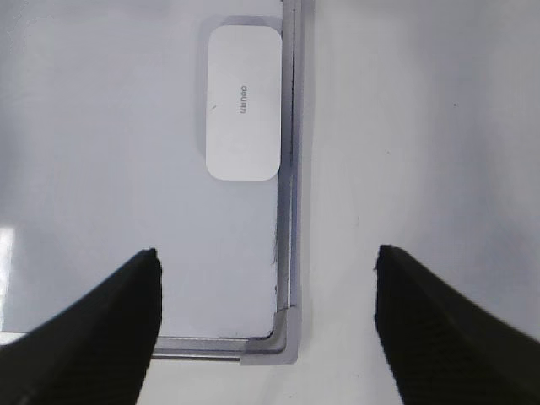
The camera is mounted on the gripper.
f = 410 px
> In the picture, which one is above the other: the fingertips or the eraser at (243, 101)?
The eraser at (243, 101)
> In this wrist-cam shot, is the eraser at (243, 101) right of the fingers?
No
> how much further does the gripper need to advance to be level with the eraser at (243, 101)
Around 25.0 cm
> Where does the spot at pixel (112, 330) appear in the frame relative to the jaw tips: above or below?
Below
